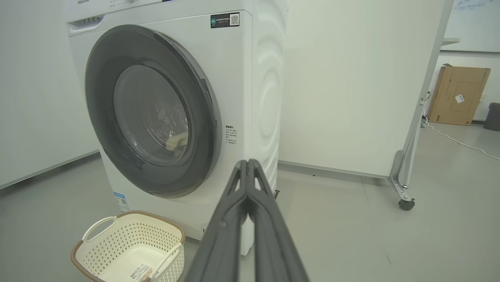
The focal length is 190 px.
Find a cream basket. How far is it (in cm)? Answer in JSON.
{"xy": [134, 253], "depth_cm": 69.8}
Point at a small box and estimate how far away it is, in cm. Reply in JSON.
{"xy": [461, 83], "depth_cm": 238.1}
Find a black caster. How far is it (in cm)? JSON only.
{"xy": [407, 206], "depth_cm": 92.4}
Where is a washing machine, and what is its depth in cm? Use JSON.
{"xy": [177, 59], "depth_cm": 43.6}
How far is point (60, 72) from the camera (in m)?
1.096
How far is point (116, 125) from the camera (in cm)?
64.7
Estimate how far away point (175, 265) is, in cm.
55.3
